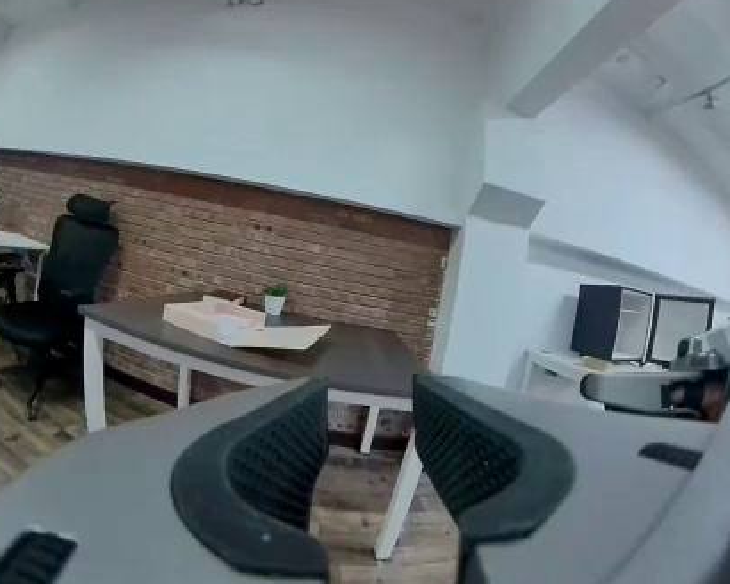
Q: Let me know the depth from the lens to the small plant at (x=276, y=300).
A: Its depth is about 136.4 cm.
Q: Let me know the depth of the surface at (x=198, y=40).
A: Its depth is about 118.4 cm.
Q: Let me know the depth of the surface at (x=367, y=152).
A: Its depth is about 136.6 cm.
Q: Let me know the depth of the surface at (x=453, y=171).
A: Its depth is about 142.4 cm.
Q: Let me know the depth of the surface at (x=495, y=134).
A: Its depth is about 121.4 cm.
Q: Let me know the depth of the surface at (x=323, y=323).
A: Its depth is about 143.7 cm.
